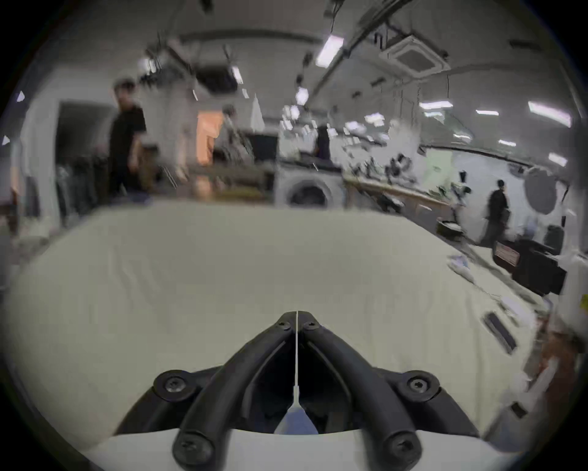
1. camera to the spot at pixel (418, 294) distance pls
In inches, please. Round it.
about 15 in
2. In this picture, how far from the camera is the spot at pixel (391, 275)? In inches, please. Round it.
about 18 in
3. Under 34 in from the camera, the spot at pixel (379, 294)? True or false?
true
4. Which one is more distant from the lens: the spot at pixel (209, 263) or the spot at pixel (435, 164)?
the spot at pixel (435, 164)
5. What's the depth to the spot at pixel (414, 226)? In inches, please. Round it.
about 41 in
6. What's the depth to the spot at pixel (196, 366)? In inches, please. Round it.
about 7 in
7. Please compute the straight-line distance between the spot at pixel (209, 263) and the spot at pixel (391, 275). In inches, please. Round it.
about 21 in
